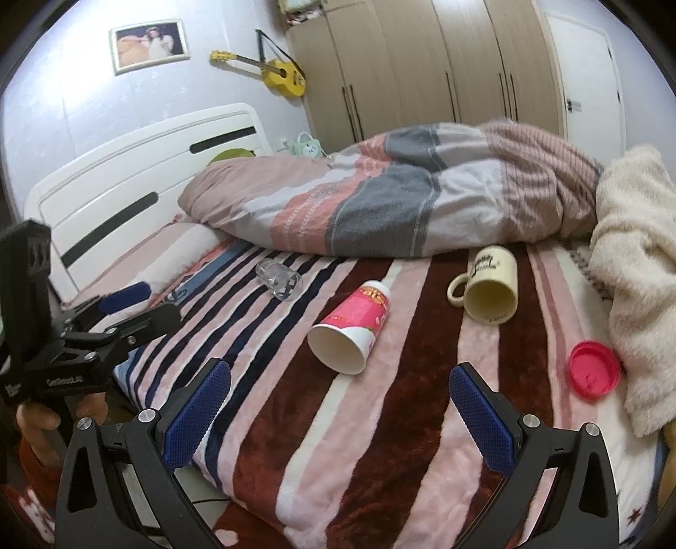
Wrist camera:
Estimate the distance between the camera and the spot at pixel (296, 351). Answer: Roughly 379 millimetres.
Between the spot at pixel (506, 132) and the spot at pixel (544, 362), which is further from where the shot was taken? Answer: The spot at pixel (506, 132).
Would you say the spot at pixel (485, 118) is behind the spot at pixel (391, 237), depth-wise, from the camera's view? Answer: Yes.
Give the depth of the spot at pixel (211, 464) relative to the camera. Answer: Roughly 256 millimetres.
